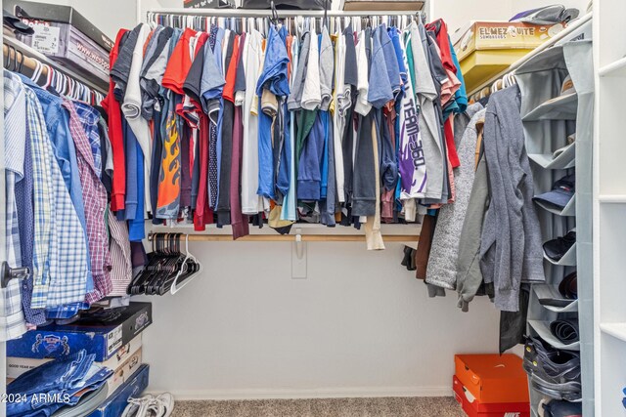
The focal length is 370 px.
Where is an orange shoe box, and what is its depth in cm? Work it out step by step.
Pixel: (493, 377)
Edge pixels: (455, 365), (527, 388)
Size in pixels = √((527 - 455)² + (388 - 365)²) = 76 px
Real size ≈ 31.5 cm
Distance = focal length × real size / size in pixels = 370 × 31.5 / 76 = 153.4 cm
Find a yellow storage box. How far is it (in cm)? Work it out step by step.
Pixel: (496, 47)
Edge pixels: (459, 61), (562, 23)
Size in pixels = √((562 - 459)² + (61 - 23)²) = 110 px
Real size ≈ 39.2 cm
Distance = focal length × real size / size in pixels = 370 × 39.2 / 110 = 131.9 cm
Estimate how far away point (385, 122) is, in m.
1.223
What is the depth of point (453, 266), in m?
1.191
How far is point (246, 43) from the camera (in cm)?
124.5
